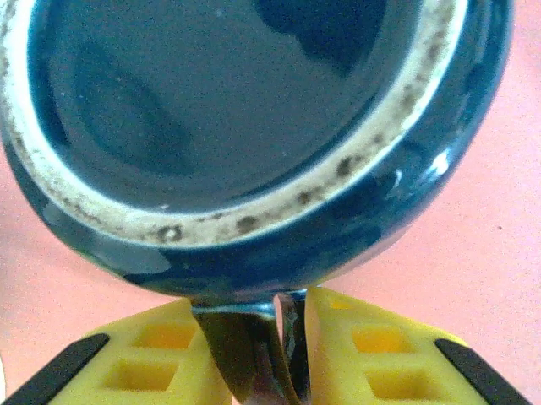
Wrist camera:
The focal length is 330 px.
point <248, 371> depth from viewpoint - 6.8 centimeters
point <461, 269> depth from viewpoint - 10.6 centimeters
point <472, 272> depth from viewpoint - 10.5 centimeters
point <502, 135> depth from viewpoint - 10.9 centimeters
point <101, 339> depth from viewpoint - 6.3 centimeters
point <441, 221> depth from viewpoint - 11.0 centimeters
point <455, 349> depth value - 6.0 centimeters
